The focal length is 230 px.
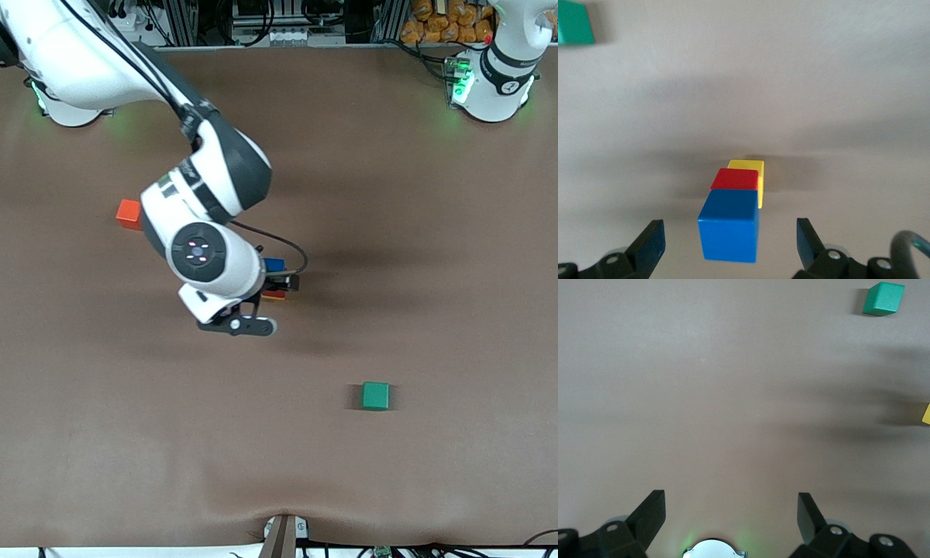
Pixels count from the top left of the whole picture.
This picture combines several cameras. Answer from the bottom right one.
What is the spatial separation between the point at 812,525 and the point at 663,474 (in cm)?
58.4

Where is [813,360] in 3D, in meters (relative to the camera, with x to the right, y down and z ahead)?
(0.160, -0.143, 0.532)

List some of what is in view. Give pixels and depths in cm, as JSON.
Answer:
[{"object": "green cube", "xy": [883, 298], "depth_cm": 44.5}]

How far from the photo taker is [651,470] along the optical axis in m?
0.63

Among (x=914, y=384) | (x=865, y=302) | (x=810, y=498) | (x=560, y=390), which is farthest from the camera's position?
(x=560, y=390)

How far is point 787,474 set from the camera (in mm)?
613

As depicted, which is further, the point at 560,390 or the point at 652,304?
the point at 560,390

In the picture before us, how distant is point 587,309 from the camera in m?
0.52

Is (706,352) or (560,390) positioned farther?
(560,390)

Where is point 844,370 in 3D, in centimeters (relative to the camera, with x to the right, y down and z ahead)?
(23.5, -12.0, 53.5)

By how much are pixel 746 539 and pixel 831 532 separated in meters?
0.65

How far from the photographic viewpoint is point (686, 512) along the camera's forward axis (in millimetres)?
659

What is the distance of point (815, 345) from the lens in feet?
1.71

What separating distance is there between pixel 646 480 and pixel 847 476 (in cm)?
55.7

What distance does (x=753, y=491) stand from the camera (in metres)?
0.63

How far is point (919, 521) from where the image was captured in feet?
2.09

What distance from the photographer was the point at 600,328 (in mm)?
531

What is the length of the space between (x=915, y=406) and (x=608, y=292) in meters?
0.78
